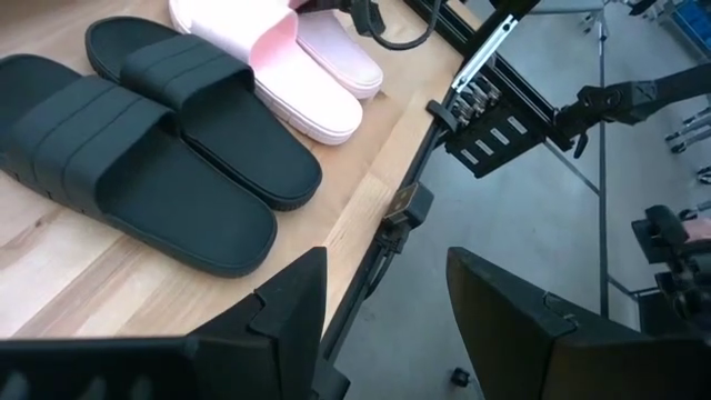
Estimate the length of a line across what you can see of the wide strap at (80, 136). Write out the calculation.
Physical size ≈ 8.9 cm
Endpoints: (43, 189), (117, 85)
Size in pixels = √((117 - 43)² + (189 - 85)²) = 128 px
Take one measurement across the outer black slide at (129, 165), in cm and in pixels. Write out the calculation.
Physical size ≈ 9.4 cm
Endpoints: (103, 221), (158, 105)
Size in pixels = √((158 - 103)² + (221 - 105)²) = 128 px
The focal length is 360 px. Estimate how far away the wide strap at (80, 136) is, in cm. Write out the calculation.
Distance = focal length · physical size / size in pixels = 360 · 8.9 / 128 = 25.0 cm
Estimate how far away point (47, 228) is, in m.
0.25
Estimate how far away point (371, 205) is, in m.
0.42
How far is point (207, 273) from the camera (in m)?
0.30
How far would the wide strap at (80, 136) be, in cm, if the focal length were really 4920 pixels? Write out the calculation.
Distance = focal length · physical size / size in pixels = 4920 · 8.9 / 128 = 342.1 cm
